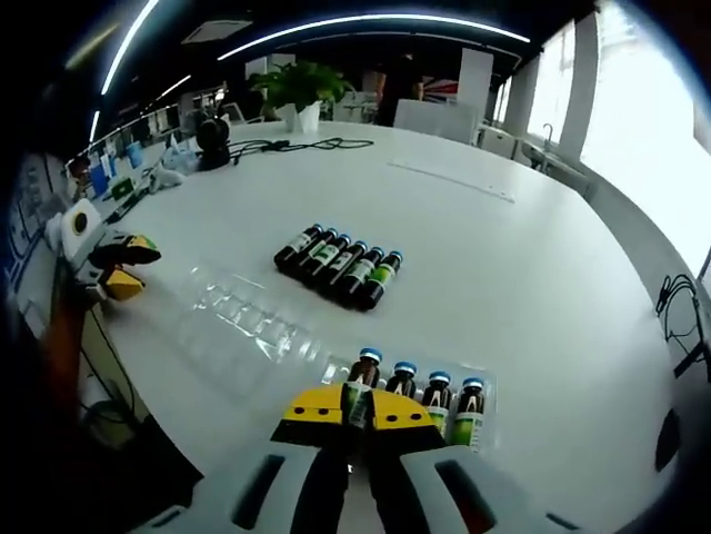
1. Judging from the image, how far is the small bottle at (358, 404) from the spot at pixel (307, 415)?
3.1 cm
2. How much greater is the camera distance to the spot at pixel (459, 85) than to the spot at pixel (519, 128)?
63.4 cm
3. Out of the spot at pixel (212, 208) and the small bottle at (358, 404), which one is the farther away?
the spot at pixel (212, 208)
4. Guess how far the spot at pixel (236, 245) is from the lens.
24.9 cm
